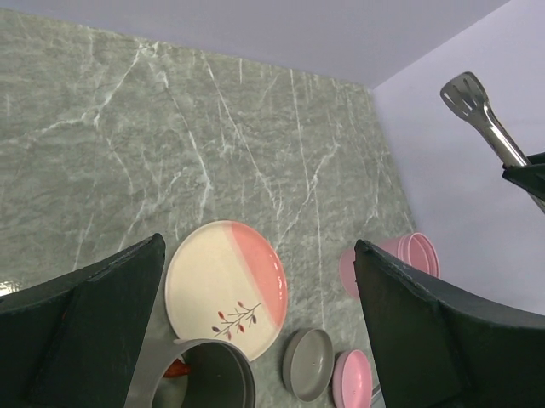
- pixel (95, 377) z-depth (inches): 3.7
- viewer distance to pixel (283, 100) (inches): 28.4
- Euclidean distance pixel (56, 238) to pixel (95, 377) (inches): 13.8
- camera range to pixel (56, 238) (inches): 15.0
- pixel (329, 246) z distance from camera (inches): 26.7
